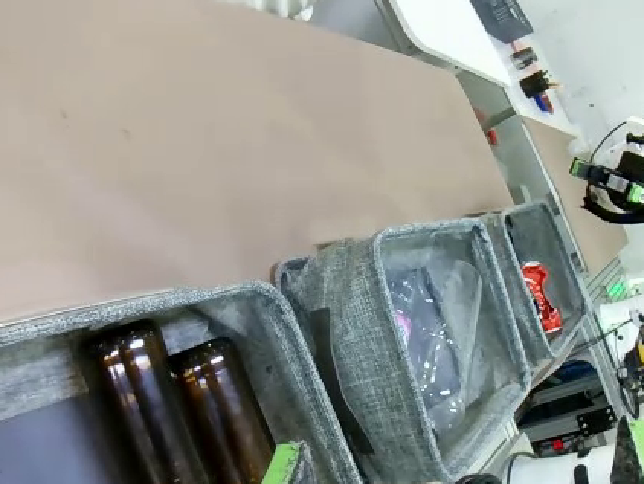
- farther item, the brown bottles @ column 188, row 420 vs point column 492, row 391: point column 492, row 391
- the Bottle basket @ column 58, row 428 distance from lens: 0.30 m
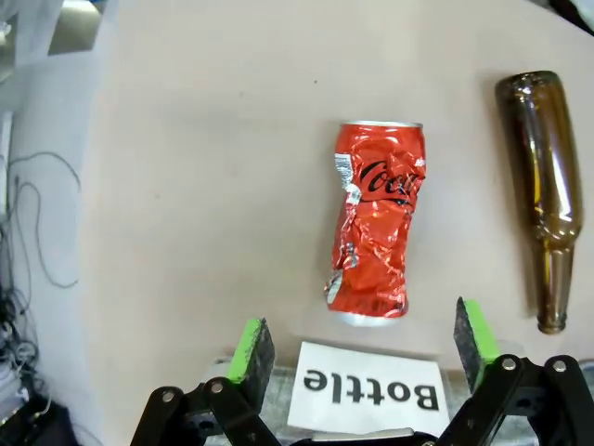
- farther item, the red can @ column 373, row 224 vs point column 479, row 316: the red can @ column 373, row 224
- point column 463, row 210 distance from lens: 0.22 m
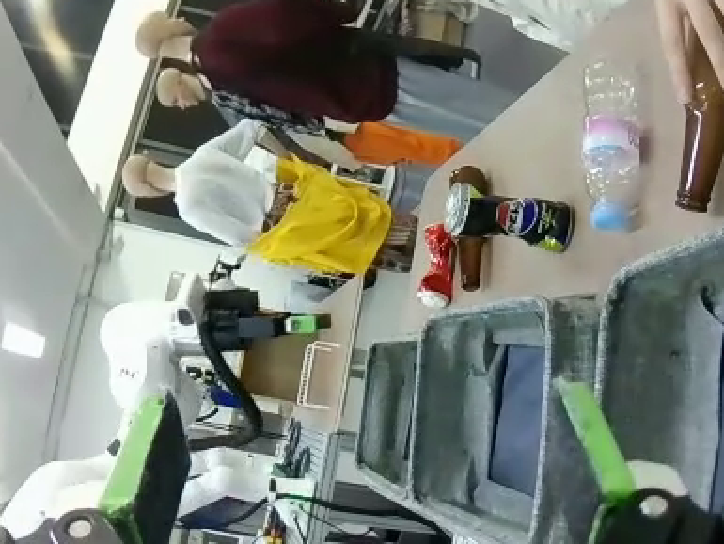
- farther item, point column 267, row 377 vs point column 164, row 127: point column 164, row 127
- point column 425, row 108 distance from lens: 2.22 m
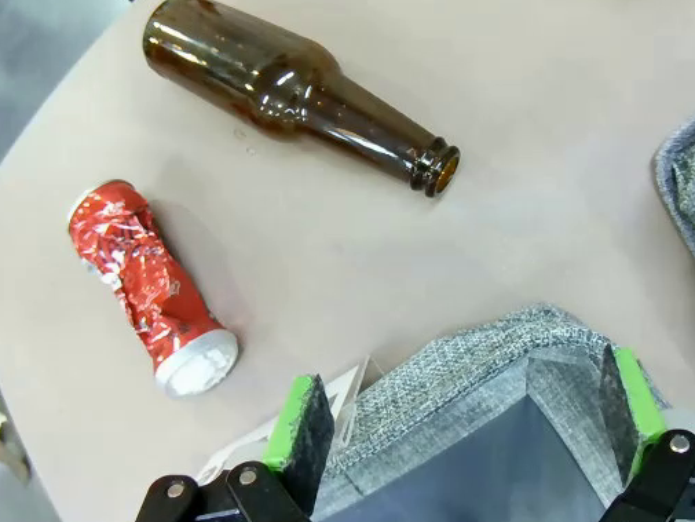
- farther item, the crushed red can @ column 147, row 285 vs point column 157, row 4: point column 157, row 4
- point column 40, row 305 distance from lens: 0.33 m
